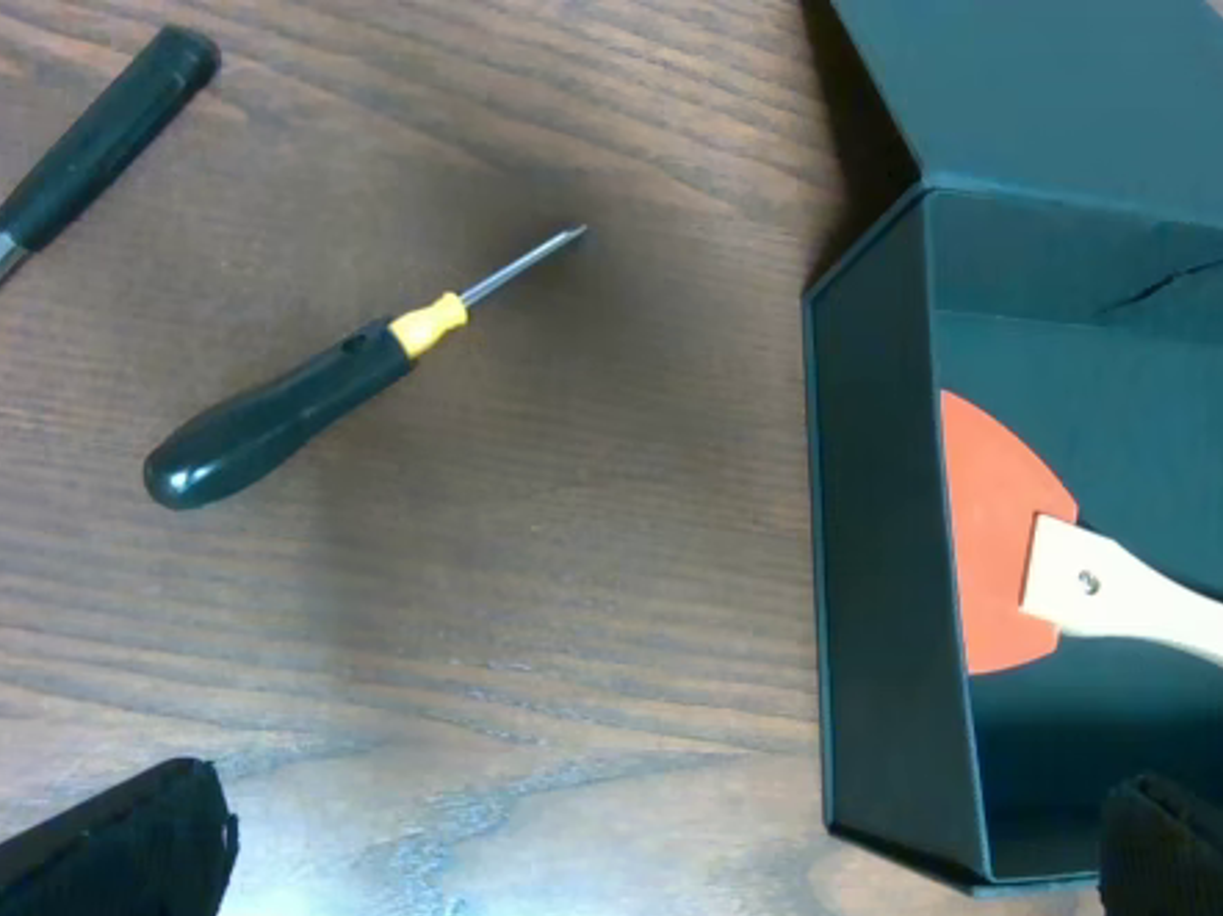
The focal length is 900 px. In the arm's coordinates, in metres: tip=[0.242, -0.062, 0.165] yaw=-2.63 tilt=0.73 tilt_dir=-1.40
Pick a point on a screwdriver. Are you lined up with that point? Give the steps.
Screwdriver: pixel (250, 433)
Going straight down, the gripper lands at: (492, 742)
Gap right in the picture ≈ -0.071 m
Gap up in the picture ≈ 0.082 m
Picture right, in the arm's axes = (cos(yaw), sin(yaw)) = (cos(-2.63), sin(-2.63)) = (-0.872, -0.490)
Picture up, in the arm's axes = (-sin(yaw), cos(yaw)) = (0.490, -0.872)
Move = gap right × picture right + gap up × picture up = -0.071 × (-0.872, -0.490) + 0.082 × (0.490, -0.872) = (0.102, -0.037) m
New position = tip + move = (0.242, -0.062) + (0.102, -0.037) = (0.344, -0.099) m
Distance to move = √(0.102² + (-0.037)²) = 0.109 m
Lined up (within 0.02 m)? 0.109 ≥ 0.02, so no
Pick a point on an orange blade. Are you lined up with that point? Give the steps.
Orange blade: pixel (1005, 488)
Going straight down, the gripper lands at: (492, 742)
Gap right in the picture ≈ 0.168 m
Gap up in the picture ≈ 0.085 m
Picture right, in the arm's axes = (cos(yaw), sin(yaw)) = (cos(-2.63), sin(-2.63)) = (-0.872, -0.490)
Picture up, in the arm's axes = (-sin(yaw), cos(yaw)) = (0.490, -0.872)
Move = gap right × picture right + gap up × picture up = 0.168 × (-0.872, -0.490) + 0.085 × (0.490, -0.872) = (-0.105, -0.156) m
New position = tip + move = (0.242, -0.062) + (-0.105, -0.156) = (0.137, -0.218) m
Distance to move = √((-0.105)² + (-0.156)²) = 0.188 m
Lined up (within 0.02 m)? 0.188 ≥ 0.02, so no
